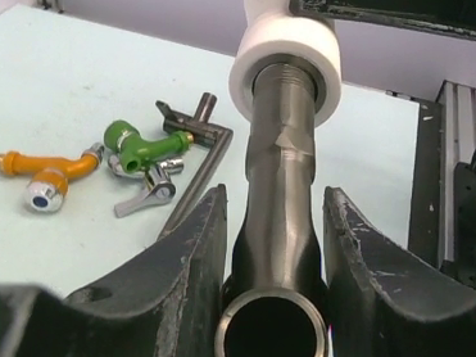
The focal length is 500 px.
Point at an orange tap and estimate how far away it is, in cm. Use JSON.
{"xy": [45, 191], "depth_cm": 50.7}
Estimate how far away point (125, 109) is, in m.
0.675
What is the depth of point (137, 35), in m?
0.832
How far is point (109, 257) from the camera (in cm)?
49.4
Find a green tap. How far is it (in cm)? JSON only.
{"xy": [137, 153], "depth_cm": 56.1}
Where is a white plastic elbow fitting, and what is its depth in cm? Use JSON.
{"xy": [276, 34], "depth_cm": 16.4}
